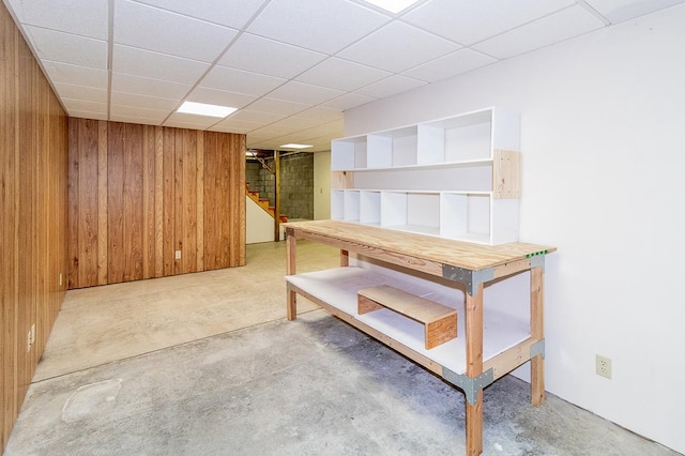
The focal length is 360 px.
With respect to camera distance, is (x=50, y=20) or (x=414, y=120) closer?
(x=50, y=20)

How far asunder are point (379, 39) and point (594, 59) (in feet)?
4.00

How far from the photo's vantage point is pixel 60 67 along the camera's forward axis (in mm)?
2693

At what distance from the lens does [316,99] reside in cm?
354

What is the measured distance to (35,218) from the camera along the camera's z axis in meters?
2.62

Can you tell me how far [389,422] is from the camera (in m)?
2.01

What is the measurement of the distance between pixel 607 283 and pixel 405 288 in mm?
1419

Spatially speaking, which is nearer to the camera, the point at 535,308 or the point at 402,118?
the point at 535,308

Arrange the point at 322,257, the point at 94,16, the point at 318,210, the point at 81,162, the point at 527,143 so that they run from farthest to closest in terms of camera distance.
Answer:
the point at 318,210 → the point at 322,257 → the point at 81,162 → the point at 527,143 → the point at 94,16

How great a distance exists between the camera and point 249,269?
5.82m

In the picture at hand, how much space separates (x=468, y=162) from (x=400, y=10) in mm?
1000

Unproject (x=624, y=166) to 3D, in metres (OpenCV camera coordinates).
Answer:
(1.51, -0.33, 1.91)

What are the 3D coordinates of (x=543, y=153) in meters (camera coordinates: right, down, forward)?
(1.27, -0.47, 2.26)

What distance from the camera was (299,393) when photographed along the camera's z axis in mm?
2297

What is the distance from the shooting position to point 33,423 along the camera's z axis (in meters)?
2.00

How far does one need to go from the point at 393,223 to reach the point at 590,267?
1.54m

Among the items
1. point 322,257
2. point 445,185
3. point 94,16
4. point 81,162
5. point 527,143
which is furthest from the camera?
point 322,257

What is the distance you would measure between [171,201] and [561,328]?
16.8ft

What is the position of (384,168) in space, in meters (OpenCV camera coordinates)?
(0.37, -0.52, 3.11)

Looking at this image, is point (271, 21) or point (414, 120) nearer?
point (271, 21)

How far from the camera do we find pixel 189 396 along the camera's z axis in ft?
7.43

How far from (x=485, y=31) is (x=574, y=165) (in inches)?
37.0

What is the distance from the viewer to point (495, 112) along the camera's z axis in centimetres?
216
